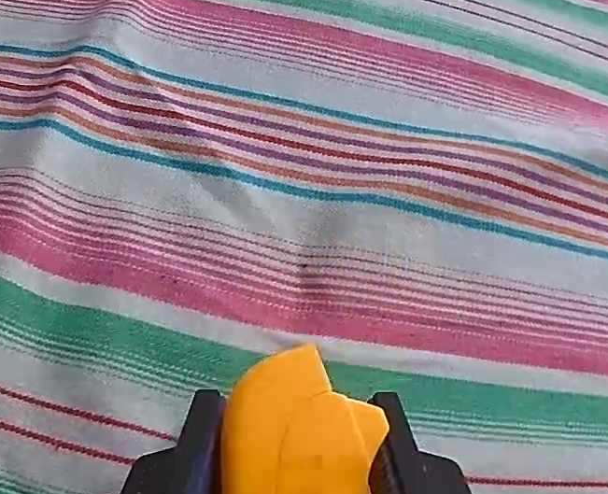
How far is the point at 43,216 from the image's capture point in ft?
0.445

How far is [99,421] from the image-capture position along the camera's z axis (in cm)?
11.7

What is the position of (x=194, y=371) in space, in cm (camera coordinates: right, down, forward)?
(-2.5, 2.8, 12.7)

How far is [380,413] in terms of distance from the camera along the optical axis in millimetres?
102

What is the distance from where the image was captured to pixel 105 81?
0.519 ft

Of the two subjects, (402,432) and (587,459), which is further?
(587,459)

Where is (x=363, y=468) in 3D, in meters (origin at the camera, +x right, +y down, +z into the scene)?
(0.011, 0.039, 0.094)

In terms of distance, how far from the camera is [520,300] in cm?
15.0

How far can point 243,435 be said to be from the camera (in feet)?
0.312

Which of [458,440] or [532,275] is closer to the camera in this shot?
[458,440]

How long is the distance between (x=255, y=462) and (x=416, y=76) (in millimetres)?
138

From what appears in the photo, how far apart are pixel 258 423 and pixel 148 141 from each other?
9.0 centimetres

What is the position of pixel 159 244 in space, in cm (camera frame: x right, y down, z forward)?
(-3.6, -0.1, 13.9)

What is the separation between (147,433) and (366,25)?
15.0 centimetres

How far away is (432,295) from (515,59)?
10.6 centimetres

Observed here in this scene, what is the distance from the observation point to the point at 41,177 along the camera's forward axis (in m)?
0.139

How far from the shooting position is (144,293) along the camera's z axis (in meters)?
0.133

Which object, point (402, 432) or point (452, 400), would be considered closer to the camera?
point (402, 432)

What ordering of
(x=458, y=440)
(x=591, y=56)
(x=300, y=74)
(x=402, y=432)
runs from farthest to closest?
(x=591, y=56), (x=300, y=74), (x=458, y=440), (x=402, y=432)

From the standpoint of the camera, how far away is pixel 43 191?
0.138 metres

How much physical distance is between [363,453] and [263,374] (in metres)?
0.023

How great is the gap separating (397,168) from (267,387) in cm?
8.5

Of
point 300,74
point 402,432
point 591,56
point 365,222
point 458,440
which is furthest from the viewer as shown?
point 591,56
